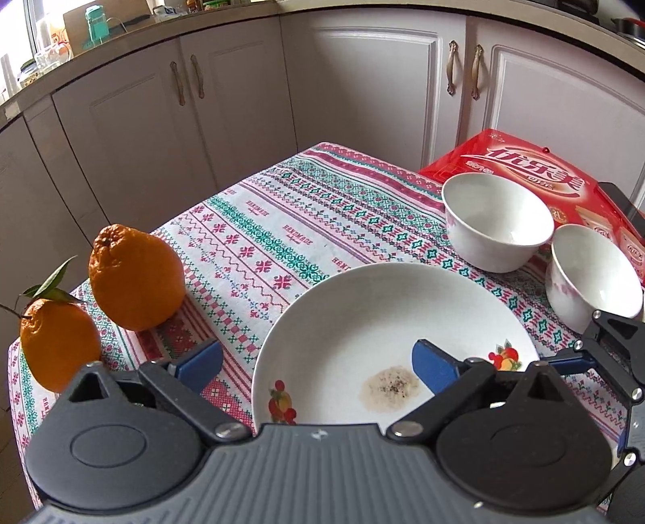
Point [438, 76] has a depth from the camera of twenty-three inches.
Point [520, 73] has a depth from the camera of seventeen inches.
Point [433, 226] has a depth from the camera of eleven inches.
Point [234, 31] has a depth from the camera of twenty-seven inches.
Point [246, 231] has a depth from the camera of twelve inches.
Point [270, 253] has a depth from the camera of eleven inches.
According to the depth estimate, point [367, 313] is eight inches from the camera.
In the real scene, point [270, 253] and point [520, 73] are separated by twenty-six inches, point to point.
